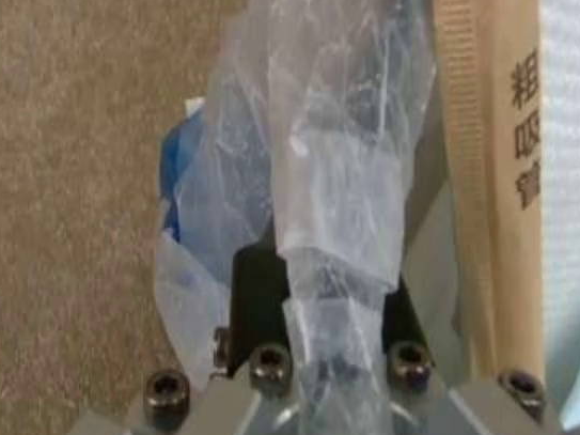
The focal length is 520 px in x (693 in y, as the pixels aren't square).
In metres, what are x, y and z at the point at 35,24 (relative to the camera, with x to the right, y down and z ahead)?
(-0.198, -0.113, 0.396)

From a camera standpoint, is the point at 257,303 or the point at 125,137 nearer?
the point at 257,303

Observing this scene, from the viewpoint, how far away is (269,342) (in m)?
0.104

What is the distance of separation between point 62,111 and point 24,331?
0.127 meters

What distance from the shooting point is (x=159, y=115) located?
0.409 metres

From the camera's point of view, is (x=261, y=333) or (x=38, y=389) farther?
(x=38, y=389)

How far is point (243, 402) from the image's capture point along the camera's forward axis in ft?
0.280

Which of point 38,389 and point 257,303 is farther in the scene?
point 38,389

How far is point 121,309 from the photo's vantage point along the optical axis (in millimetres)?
360

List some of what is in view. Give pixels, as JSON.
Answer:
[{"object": "bag", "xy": [330, 171]}, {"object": "stick", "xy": [489, 119]}]

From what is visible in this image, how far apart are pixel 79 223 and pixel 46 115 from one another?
0.069m

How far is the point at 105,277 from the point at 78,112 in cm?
10.0

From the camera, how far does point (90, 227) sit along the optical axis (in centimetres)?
36.8

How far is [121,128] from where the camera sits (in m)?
0.396

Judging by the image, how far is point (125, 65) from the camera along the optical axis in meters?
0.411

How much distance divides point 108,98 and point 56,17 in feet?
0.217

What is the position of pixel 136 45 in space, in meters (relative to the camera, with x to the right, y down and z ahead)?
(-0.125, -0.105, 0.419)

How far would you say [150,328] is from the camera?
0.364 meters
